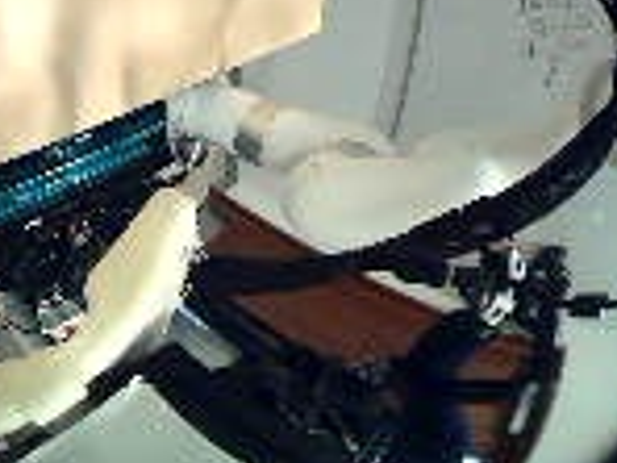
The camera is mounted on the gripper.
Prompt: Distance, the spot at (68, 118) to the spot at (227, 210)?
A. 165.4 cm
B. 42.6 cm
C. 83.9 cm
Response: A.

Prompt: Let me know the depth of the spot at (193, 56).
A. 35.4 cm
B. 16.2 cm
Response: A.

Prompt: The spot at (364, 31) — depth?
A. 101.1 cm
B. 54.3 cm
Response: A.

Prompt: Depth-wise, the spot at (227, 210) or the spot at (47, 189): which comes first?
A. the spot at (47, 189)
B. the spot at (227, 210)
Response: A.

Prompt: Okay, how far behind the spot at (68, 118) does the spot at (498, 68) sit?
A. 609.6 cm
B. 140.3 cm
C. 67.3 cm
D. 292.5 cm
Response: C.

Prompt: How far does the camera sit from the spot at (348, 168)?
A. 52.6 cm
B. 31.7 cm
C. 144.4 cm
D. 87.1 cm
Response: B.

